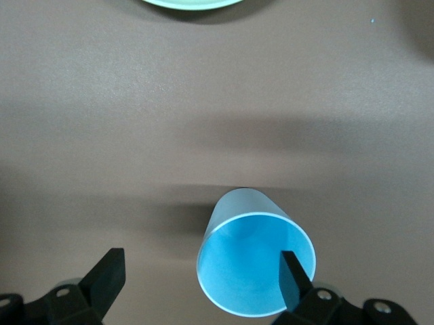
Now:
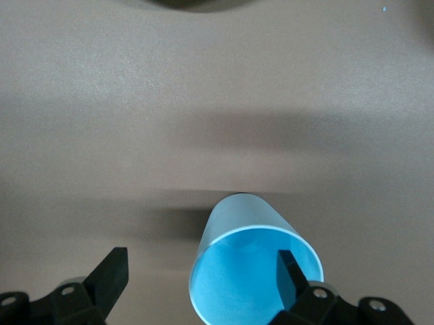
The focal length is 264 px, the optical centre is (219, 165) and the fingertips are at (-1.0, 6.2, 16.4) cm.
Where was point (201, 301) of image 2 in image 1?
[208, 284]
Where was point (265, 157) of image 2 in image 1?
[265, 155]
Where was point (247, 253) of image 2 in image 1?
[249, 243]
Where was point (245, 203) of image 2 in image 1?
[246, 196]
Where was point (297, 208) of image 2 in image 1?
[295, 202]
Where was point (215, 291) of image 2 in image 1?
[220, 275]
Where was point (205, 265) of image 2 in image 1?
[210, 251]
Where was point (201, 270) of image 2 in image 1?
[207, 255]
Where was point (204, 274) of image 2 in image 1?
[210, 258]
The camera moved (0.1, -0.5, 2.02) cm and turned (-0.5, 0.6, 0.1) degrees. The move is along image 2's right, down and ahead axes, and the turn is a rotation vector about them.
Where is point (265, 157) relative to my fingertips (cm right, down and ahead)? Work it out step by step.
Match in image 1: (265, 155)
Lens distortion: small
Without the rotation = (265, 155) rotated by (0.5, -0.6, -0.1) degrees = (262, 153)
Shift in y = 153 − 157 = -4 px, too small to triangulate
Estimated depth ≈ 21.5 cm
Right of the camera = (x − centre x) × depth ÷ focal length = (265 − 219) × 21.5 ÷ 264 = 3.7 cm
Down from the camera = (y − centre y) × depth ÷ focal length = (157 − 165) × 21.5 ÷ 264 = -0.7 cm
Offset = (right, down, depth) − fingertips = (3.7, -0.7, 21.5) − (-1.0, 6.2, 16.4) = (4.7, -6.9, 5.1) cm
Between the fingers? no
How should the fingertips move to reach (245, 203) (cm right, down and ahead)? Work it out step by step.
Match in image 1: (246, 196)
Lens distortion: small
Without the rotation = (246, 196) rotated by (0.5, -0.6, -0.1) degrees = (243, 194)
Shift in y = 194 − 203 = -9 px, too small to triangulate
Estimated depth ≈ 19.1 cm
Right of the camera = (x − centre x) × depth ÷ focal length = (245 − 219) × 19.1 ÷ 264 = 1.9 cm
Down from the camera = (y − centre y) × depth ÷ focal length = (203 − 165) × 19.1 ÷ 264 = 2.7 cm
Offset = (right, down, depth) − fingertips = (1.9, 2.7, 19.1) − (-1.0, 6.2, 16.4) = (2.9, -3.5, 2.7) cm
Between the fingers? no
